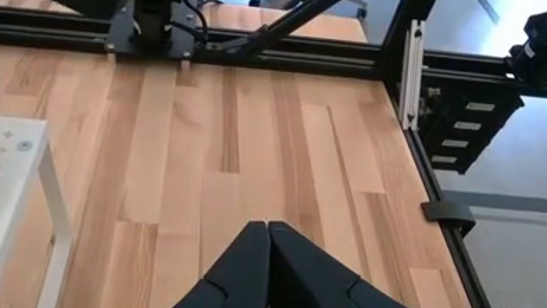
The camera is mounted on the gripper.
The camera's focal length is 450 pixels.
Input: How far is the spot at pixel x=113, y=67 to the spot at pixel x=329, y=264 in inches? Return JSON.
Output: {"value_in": 25.8}
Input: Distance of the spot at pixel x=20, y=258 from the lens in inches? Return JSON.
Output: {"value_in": 16.6}
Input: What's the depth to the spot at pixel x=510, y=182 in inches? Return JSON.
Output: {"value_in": 85.5}
